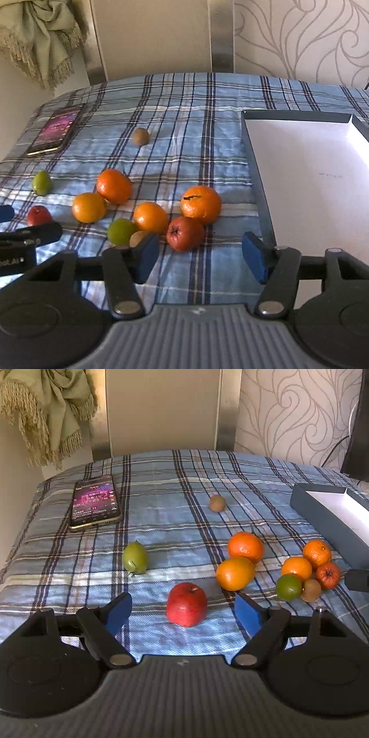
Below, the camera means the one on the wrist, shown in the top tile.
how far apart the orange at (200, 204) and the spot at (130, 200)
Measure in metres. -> 0.088 metres
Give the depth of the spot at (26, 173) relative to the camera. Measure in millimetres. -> 323 millimetres
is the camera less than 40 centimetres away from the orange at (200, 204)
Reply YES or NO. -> YES
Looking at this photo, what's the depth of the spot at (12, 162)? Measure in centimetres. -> 35.3 centimetres
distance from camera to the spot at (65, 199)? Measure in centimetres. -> 27.5 centimetres
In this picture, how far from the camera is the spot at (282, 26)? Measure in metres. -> 0.473 metres
